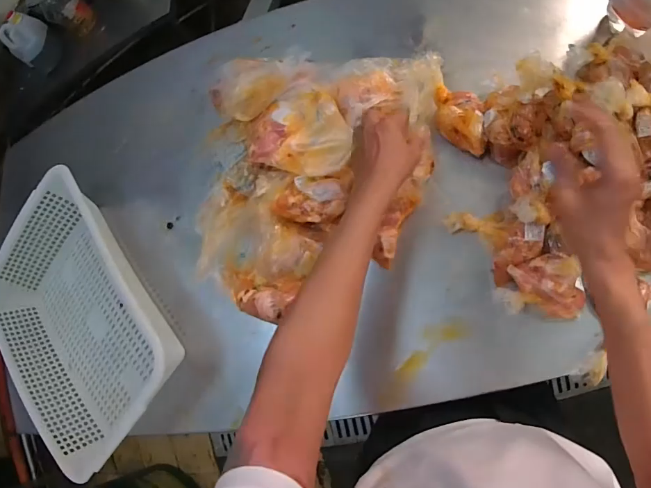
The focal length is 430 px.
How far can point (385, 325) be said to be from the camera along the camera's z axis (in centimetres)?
57.5

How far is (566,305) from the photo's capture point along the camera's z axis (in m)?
0.459

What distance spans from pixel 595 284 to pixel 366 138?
0.313 meters

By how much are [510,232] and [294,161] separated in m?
0.297

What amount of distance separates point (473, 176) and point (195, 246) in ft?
1.402

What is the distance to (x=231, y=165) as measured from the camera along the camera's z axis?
659 mm

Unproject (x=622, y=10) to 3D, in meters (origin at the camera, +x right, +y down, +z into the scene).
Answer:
(0.422, -0.374, 0.459)

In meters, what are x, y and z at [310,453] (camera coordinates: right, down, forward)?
(-0.019, 0.173, 0.328)

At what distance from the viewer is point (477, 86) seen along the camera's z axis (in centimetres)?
57.5

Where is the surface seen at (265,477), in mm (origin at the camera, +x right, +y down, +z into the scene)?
(-48, 156, 258)

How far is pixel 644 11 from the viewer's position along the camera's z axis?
41.9cm

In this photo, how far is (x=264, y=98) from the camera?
62.5cm

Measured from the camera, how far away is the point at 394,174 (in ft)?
1.517

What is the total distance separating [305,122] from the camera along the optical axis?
1.955 feet

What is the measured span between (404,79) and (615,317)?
17.80 inches

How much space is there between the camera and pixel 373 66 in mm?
604
